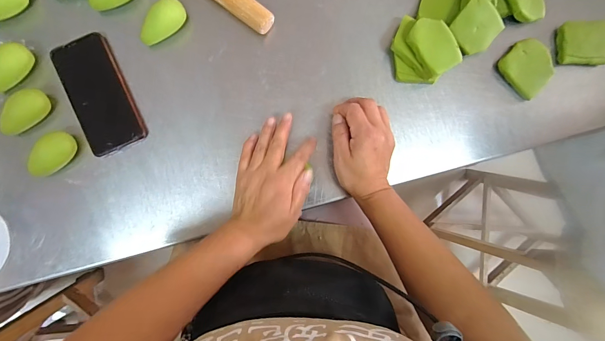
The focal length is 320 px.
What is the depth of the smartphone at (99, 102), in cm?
43.2
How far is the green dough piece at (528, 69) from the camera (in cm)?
45.3
